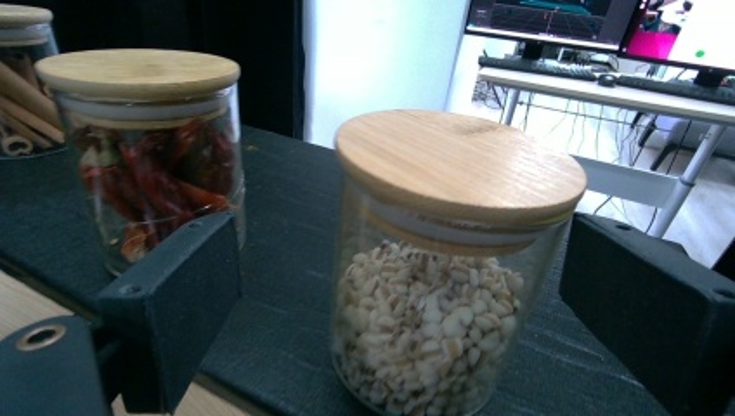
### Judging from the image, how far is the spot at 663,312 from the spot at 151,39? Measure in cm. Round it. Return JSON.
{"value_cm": 158}

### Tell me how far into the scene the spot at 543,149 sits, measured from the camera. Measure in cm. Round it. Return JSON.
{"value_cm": 11}

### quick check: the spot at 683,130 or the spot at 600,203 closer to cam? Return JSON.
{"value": "spot at 600,203"}

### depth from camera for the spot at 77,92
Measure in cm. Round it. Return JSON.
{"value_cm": 12}

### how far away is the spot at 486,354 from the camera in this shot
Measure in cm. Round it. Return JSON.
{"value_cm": 10}

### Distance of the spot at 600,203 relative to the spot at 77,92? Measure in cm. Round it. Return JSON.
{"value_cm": 253}

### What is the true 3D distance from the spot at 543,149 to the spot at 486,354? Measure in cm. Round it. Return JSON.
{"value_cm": 6}

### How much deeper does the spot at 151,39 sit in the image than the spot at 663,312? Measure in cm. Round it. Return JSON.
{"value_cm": 122}

